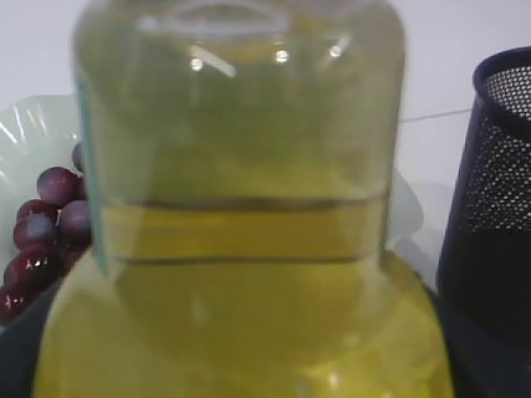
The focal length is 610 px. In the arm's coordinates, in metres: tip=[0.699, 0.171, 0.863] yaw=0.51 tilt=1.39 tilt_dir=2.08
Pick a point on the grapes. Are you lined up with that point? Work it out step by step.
Grapes: at (41, 240)
Going straight down, the gripper lands: below the image
Offset right in the image ~ -0.084 m
Offset up in the image ~ 0.123 m
Image right, in the arm's axes = (cos(yaw), sin(yaw)) = (cos(0.51), sin(0.51)) = (0.873, 0.488)
Image up, in the arm's axes = (-sin(yaw), cos(yaw)) = (-0.488, 0.873)
Move = offset right * image right + offset up * image up = -0.084 * (0.873, 0.488) + 0.123 * (-0.488, 0.873) = (-0.133, 0.066) m
Goal = tip + move = (0.699, 0.171) + (-0.133, 0.066) = (0.566, 0.237) m
Distance to move = sqrt((-0.133)**2 + 0.066**2) = 0.148 m
Lined up (within 0.02 m)? 0.148 >= 0.02, so no
